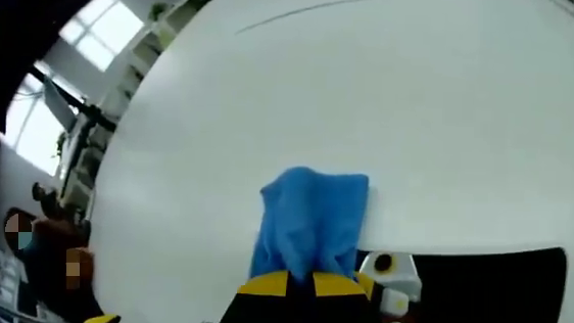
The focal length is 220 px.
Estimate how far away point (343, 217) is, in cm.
11.9
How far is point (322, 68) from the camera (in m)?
0.208
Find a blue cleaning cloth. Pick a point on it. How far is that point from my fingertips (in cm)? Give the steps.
Where the fingertips would meet: at (308, 263), depth ≈ 12.8 cm
Blue cleaning cloth: at (313, 217), depth ≈ 11.7 cm
Forward = object depth − fingertip depth = 11.7 − 12.8 = -1.1 cm
Right of the fingertips ≈ 0.1 cm
Down from the fingertips ≈ -3.2 cm
Distance = √(forward² + right² + down²) = √((-1.1)² + 0.1² + (-3.2)²) = 3.4 cm
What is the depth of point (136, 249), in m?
0.228
